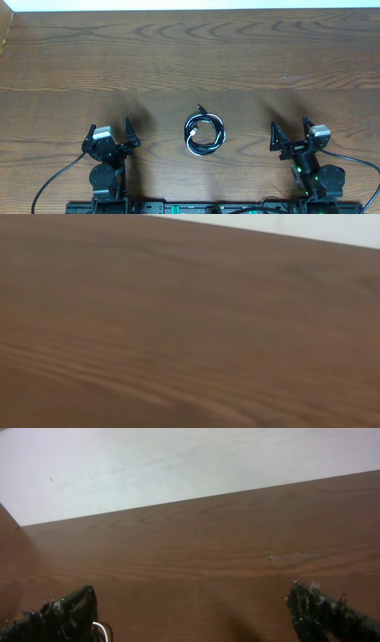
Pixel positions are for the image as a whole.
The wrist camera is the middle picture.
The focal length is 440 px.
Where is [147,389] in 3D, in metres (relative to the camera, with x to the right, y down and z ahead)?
(-0.032, 0.052, 0.345)

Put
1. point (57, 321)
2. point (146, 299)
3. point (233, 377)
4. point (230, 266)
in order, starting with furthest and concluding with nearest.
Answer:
point (230, 266)
point (146, 299)
point (57, 321)
point (233, 377)

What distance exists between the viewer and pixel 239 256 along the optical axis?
536 mm

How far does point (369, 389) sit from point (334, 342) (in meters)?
0.061

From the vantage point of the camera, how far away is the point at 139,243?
22.02 inches

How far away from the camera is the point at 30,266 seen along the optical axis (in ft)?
1.635

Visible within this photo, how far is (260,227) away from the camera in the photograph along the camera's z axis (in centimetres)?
59.6

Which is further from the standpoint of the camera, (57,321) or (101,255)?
(101,255)

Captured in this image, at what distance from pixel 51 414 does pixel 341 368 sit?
234 mm

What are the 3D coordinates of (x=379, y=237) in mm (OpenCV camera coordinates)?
(247, -108, 561)

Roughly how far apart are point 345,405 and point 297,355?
0.065 metres

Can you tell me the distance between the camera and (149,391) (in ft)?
1.121

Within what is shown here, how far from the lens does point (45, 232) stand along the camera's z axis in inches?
22.67

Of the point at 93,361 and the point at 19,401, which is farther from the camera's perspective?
the point at 93,361

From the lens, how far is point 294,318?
0.433 m

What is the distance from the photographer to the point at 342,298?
18.43 inches

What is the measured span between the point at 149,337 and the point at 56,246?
0.715 feet

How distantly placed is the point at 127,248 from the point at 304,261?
21.8 centimetres

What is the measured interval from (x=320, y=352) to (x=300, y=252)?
203mm

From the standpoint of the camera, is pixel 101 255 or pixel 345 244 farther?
pixel 345 244

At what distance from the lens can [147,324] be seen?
0.414 meters

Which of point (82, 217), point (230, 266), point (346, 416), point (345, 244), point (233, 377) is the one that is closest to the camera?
point (346, 416)

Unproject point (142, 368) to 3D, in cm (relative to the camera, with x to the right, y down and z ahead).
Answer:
(-3.8, 3.9, 36.4)
